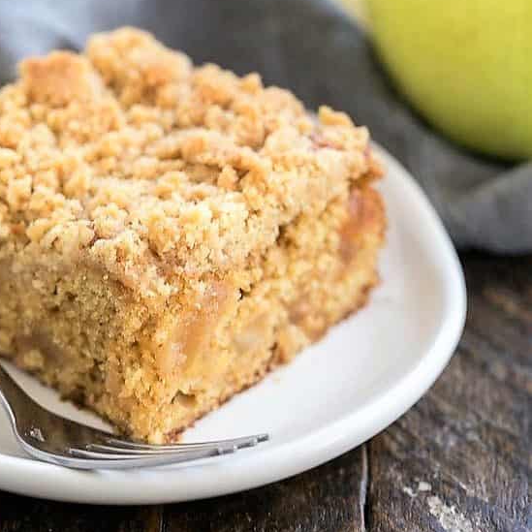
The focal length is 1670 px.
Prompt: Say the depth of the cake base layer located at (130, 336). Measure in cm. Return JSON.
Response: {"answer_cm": 28.7}

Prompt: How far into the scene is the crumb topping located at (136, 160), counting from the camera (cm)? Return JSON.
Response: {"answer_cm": 31.2}

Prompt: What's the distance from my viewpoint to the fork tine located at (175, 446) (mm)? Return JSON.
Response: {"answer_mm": 282}

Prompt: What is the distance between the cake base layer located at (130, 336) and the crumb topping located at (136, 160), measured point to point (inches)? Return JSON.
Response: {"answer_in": 1.6}

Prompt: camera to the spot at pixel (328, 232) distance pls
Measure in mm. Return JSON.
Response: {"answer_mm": 317}

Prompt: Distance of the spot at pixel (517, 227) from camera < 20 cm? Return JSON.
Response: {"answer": false}

